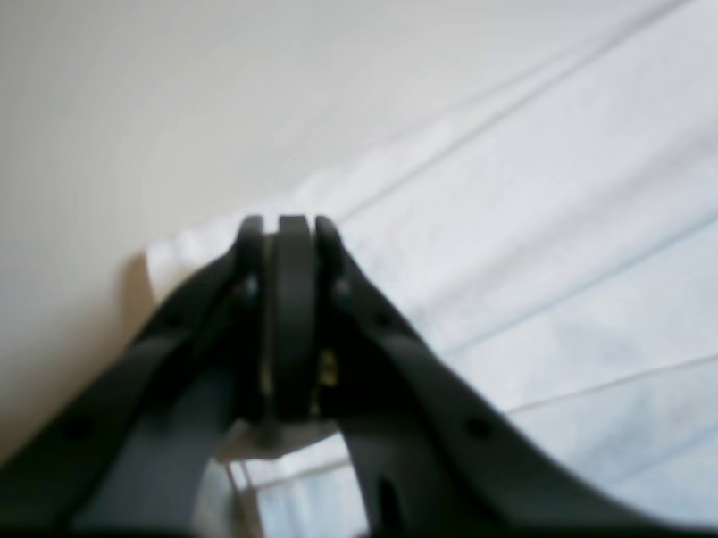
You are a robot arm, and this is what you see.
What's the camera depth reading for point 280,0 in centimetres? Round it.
18cm
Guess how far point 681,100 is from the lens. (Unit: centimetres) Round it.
18cm
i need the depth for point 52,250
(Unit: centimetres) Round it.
18cm
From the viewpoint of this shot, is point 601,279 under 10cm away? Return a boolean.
False
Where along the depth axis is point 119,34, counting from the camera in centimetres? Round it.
18cm
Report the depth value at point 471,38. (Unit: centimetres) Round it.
18cm
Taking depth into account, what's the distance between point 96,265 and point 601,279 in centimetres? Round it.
18cm
